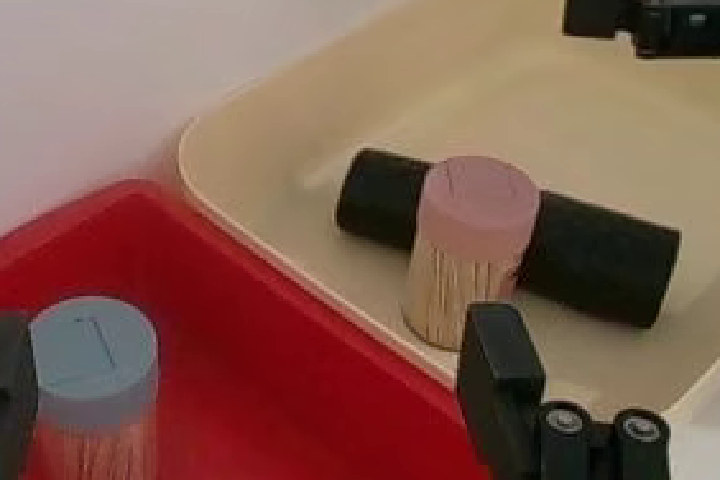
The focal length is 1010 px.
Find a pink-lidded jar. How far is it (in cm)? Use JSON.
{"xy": [465, 243], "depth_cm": 45.5}
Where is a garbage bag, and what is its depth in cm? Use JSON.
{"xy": [598, 259], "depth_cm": 48.9}
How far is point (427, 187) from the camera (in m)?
0.47
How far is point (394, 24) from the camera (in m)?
0.58
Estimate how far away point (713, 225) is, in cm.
57.0
